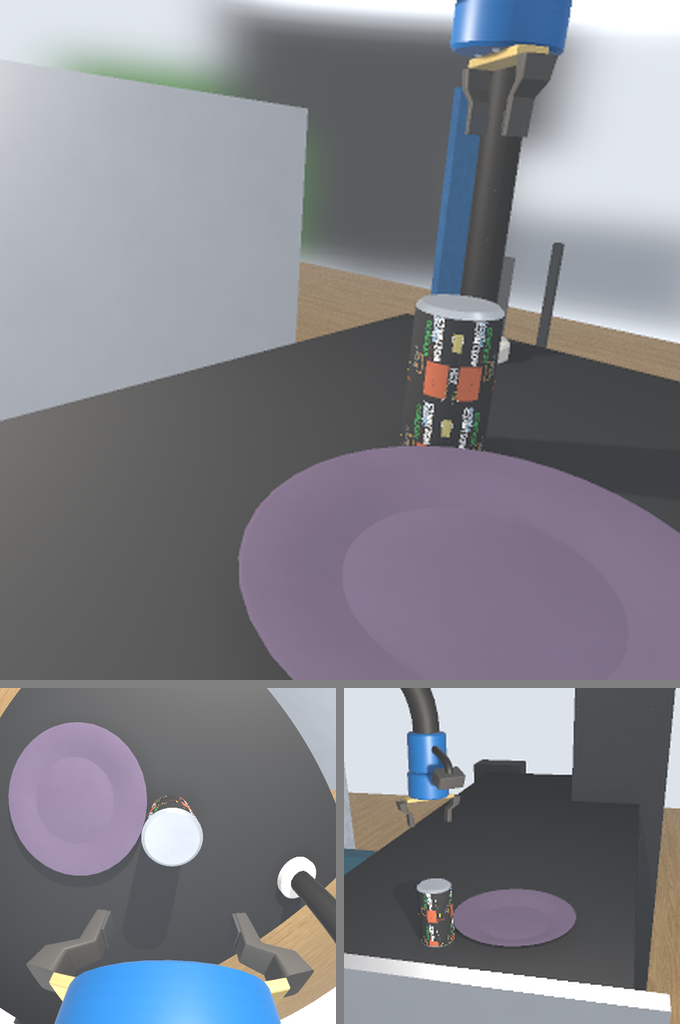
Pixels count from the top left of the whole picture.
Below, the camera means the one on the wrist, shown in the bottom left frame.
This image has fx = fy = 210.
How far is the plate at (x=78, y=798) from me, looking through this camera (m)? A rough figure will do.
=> 0.31 m
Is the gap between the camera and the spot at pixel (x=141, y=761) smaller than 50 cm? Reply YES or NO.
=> YES
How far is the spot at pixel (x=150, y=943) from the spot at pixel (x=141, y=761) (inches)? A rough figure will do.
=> 15 in
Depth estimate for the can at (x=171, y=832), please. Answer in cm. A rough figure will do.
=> 21 cm
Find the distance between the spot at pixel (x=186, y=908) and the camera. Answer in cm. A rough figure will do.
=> 40 cm
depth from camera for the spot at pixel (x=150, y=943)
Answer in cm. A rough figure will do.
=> 44 cm
